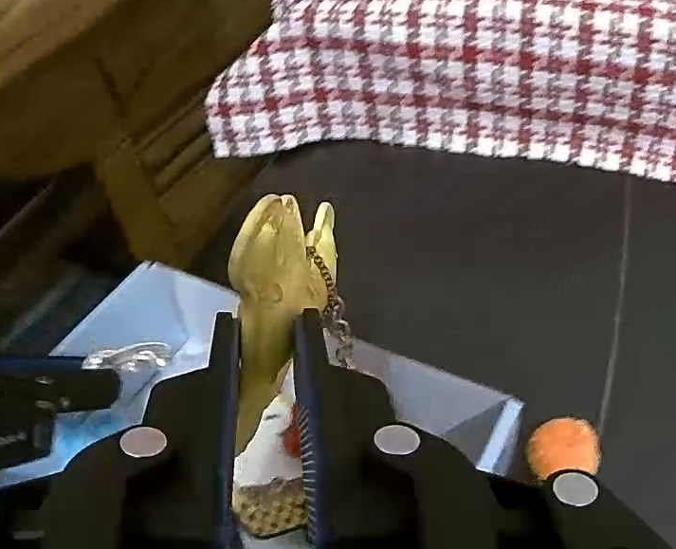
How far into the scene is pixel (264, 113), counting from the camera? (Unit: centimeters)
48.1
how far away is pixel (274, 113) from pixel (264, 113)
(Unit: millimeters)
8
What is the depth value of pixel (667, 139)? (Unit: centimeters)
38.6
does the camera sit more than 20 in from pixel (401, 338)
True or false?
False.
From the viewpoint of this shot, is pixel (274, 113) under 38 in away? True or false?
True.
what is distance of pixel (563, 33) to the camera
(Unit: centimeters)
35.8
